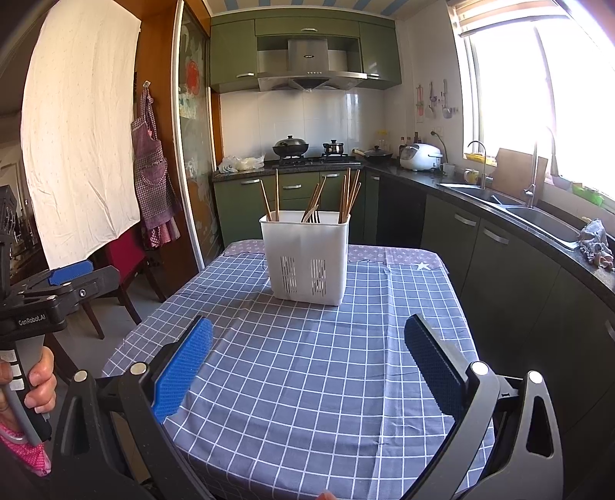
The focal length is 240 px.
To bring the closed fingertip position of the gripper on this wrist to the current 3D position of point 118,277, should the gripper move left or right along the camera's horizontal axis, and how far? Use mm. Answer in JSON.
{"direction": "left", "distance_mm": 147}

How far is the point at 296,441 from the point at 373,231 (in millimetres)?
1837

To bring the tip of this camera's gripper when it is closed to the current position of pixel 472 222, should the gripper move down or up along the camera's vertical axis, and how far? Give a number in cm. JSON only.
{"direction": "up", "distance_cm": 16.3}

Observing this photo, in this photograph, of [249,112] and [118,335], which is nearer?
[118,335]

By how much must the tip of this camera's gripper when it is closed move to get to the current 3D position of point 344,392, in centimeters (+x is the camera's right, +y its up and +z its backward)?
(4.8, -13.8, -13.1)

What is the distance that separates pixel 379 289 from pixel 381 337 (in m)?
0.130

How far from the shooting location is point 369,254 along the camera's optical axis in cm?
59.2

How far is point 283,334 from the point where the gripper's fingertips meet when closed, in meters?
0.253

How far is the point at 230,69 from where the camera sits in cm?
148.4

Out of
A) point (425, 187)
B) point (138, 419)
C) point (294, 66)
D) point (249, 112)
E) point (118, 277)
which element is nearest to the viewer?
point (138, 419)

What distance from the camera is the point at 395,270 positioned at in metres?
0.516

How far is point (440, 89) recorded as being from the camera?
129.9 cm

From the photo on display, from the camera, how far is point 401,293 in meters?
0.437

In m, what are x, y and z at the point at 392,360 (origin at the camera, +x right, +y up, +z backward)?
(0.123, -0.151, -0.297)

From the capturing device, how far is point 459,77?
1063mm

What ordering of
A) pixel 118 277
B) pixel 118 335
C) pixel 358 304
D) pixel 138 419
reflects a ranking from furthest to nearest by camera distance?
pixel 118 335
pixel 358 304
pixel 118 277
pixel 138 419

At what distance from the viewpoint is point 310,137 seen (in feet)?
7.182

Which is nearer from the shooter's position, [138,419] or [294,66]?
[138,419]

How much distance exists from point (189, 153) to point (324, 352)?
151.7cm

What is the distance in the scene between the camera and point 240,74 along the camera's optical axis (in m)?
1.519

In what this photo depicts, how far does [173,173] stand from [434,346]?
4.812ft

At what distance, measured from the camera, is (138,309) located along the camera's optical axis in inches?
58.37

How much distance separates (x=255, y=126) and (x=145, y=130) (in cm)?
127.5

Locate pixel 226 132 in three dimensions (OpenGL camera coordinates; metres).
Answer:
(-0.792, 1.211, -2.057)

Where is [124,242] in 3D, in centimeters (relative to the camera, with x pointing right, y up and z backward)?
(-108.9, 7.2, -112.0)

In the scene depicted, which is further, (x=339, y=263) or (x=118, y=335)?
(x=118, y=335)

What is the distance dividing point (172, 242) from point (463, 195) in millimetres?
1672
